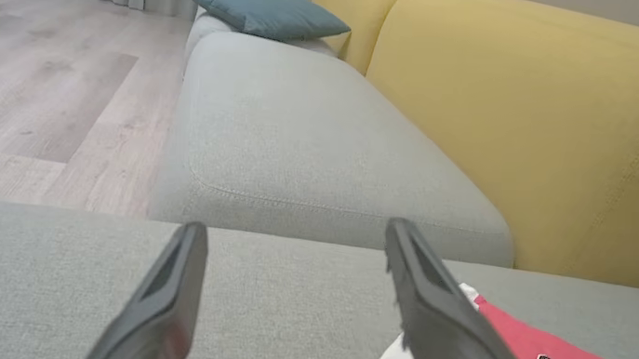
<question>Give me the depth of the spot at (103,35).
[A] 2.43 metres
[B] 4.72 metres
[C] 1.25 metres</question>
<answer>A</answer>
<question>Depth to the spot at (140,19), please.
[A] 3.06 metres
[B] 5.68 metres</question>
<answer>A</answer>
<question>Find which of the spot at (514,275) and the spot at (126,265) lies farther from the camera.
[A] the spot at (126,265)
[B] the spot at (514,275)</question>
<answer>B</answer>
